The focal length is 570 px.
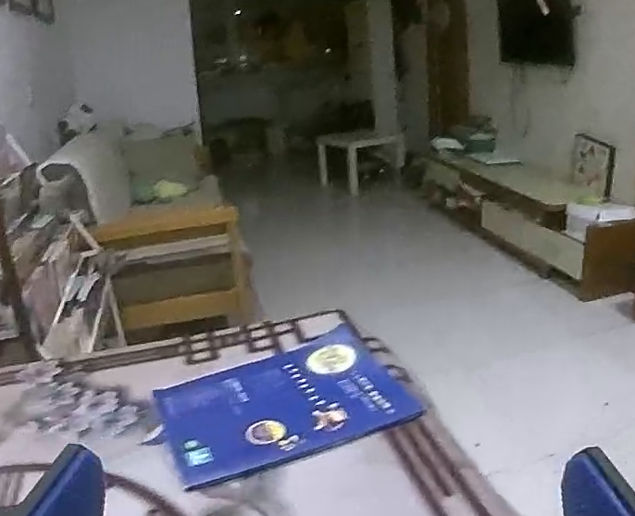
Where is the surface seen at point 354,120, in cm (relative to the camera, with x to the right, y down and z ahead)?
(35.0, -133.5, 543.6)

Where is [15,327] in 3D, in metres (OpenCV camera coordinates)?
(-0.643, 0.138, 1.083)

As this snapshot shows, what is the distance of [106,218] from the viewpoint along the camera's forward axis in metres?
2.319

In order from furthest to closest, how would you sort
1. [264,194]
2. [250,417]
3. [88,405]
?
[264,194], [88,405], [250,417]

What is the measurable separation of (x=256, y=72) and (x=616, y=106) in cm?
393.0

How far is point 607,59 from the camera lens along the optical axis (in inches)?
100.03

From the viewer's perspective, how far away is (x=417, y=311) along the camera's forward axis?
2.528 meters

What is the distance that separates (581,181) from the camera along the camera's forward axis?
293.1 centimetres

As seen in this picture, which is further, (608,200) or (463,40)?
(463,40)

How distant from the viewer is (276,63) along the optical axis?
5.647 meters

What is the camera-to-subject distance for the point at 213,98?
18.639ft

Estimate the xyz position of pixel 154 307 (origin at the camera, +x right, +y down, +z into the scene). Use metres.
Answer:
(-0.643, 0.188, 2.176)

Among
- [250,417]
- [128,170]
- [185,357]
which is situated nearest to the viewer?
[250,417]

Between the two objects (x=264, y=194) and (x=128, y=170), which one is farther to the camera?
(x=264, y=194)

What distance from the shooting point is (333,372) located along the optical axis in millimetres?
650

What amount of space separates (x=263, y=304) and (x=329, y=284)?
0.375 meters

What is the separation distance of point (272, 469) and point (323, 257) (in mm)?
2749

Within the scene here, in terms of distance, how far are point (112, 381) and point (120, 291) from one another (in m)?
1.551

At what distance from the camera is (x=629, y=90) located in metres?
2.421

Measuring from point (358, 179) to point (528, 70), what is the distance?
196.4 cm

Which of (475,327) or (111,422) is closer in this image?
(111,422)

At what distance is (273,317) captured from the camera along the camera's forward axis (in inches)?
101.50

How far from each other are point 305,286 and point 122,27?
6.706 feet
